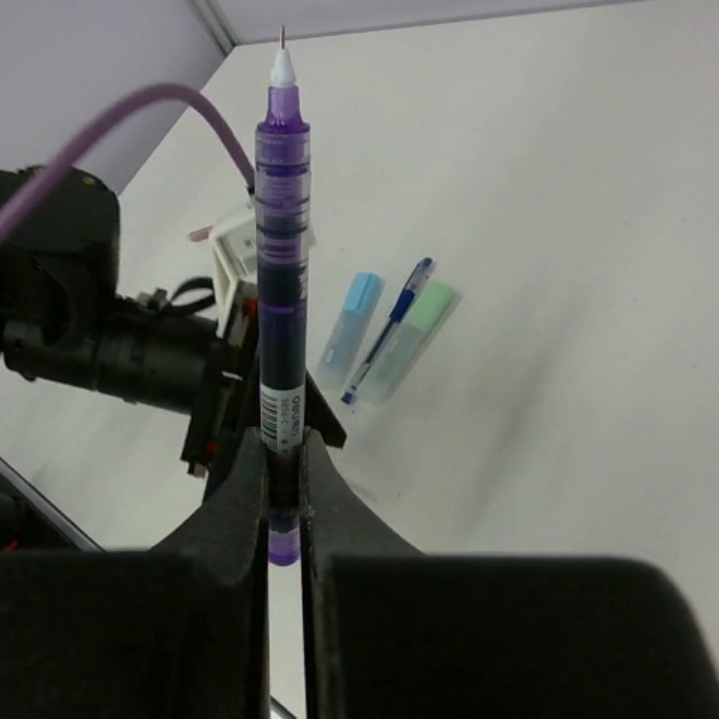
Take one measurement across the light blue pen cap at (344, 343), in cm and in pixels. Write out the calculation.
Real span ≈ 11.3 cm
Endpoints: (327, 387), (372, 273)
Span in the image = √((372 − 327)² + (387 − 273)²) = 123 px
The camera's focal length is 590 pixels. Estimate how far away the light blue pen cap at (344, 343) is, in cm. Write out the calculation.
Depth = focal length × real span / span in the image = 590 × 11.3 / 123 = 54.2 cm
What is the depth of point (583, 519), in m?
0.36
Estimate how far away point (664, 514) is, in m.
0.34
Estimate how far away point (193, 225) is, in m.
0.73
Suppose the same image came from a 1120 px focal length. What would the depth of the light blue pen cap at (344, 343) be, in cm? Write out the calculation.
Depth = focal length × real span / span in the image = 1120 × 11.3 / 123 = 102.9 cm
